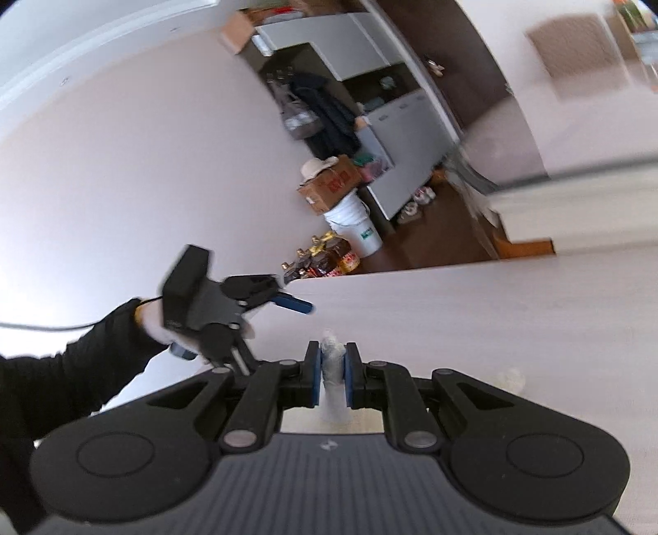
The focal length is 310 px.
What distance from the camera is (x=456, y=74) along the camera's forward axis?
2551 millimetres

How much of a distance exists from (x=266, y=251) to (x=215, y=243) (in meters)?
0.373

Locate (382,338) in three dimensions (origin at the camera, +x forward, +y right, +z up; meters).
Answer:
(0.311, 0.055, -0.062)

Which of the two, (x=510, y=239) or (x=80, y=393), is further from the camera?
(x=80, y=393)

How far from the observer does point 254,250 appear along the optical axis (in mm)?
2060

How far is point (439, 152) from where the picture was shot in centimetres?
278.8

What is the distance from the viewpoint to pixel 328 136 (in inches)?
90.56

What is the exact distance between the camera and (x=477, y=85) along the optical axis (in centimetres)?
248.8

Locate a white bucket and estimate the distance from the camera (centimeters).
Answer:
[355,224], 221.7 centimeters

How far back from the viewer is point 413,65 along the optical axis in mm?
2658

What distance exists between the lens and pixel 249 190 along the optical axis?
2.049 meters

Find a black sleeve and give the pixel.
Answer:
(61,370)

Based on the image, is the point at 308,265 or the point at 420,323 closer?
the point at 420,323

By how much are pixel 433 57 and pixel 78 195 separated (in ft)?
11.563

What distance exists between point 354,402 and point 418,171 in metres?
2.799

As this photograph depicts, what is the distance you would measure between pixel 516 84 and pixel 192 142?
2050 mm

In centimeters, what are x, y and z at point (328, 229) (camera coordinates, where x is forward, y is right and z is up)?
(233.1, -1.3, 37.7)

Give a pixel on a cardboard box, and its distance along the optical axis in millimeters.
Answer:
[329,189], 2085 millimeters

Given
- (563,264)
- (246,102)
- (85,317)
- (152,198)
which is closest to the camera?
(563,264)

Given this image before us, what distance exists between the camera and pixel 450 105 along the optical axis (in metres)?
2.854
